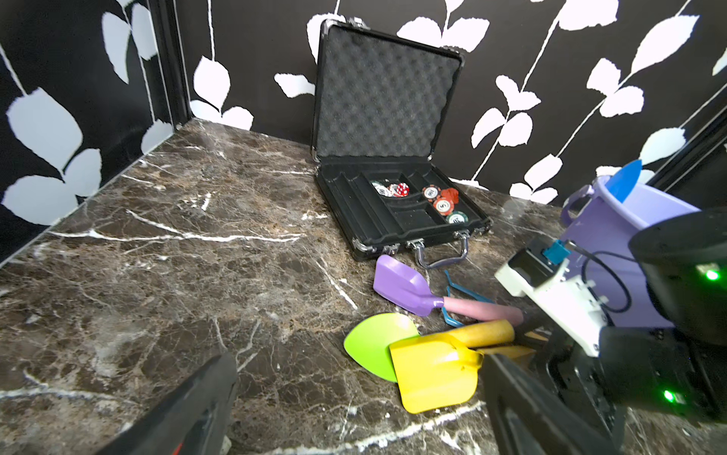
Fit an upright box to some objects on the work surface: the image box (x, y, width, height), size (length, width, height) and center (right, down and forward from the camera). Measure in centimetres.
1. green toy shovel: [344, 313, 75, 70], [7.0, 6.3, 1.5], [2.1, 11.8, 29.2] cm

